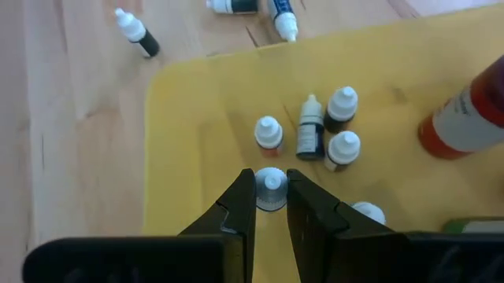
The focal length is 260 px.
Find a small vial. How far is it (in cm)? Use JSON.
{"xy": [343, 146], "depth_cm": 14.6}
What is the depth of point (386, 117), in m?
0.188
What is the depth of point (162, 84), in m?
0.156
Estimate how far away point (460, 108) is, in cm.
13.4
